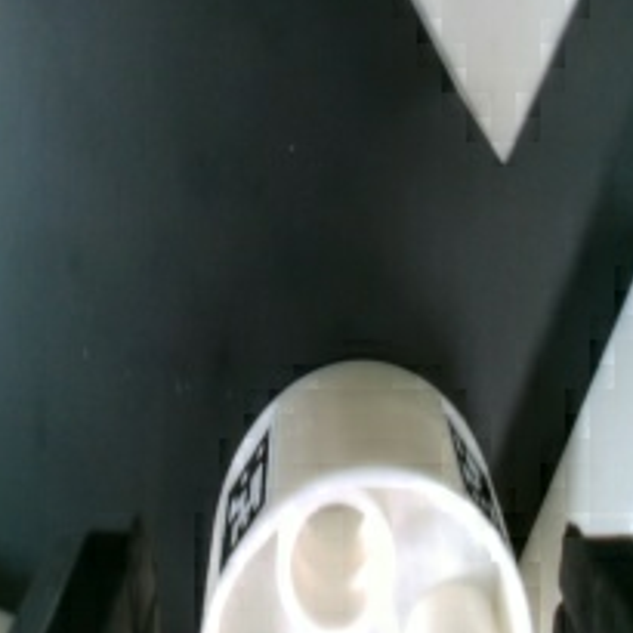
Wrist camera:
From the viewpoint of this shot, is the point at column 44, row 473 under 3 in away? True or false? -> False.
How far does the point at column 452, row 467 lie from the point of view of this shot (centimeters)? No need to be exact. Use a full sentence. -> From the lens, the point at column 452, row 467 is about 14 cm away.
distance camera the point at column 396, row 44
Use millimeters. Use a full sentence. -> The point at column 396, row 44 sits 128 mm from the camera.
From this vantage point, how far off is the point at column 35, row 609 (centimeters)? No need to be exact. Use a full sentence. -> From where the picture was taken, the point at column 35, row 609 is about 7 cm away.
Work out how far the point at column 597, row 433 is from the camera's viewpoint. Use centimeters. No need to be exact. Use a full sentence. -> The point at column 597, row 433 has a depth from the camera of 15 cm.
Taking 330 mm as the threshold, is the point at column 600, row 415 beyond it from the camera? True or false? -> False.
